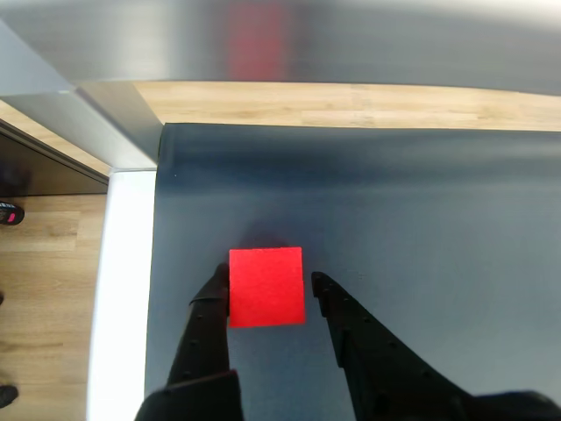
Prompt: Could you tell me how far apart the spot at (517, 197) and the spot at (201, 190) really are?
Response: 20.1 cm

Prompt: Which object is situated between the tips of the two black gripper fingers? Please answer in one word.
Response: Block

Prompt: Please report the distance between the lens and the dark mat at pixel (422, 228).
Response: 21.7 cm

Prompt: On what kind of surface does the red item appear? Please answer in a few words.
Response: A smooth, dark grey mat

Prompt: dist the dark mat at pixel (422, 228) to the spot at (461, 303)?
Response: 5.0 cm

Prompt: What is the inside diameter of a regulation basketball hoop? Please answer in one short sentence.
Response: A regulation basketball hoop has an inside diameter of 18 inches, or about 46 centimetres.

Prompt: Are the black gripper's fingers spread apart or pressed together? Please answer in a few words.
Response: Spread apart

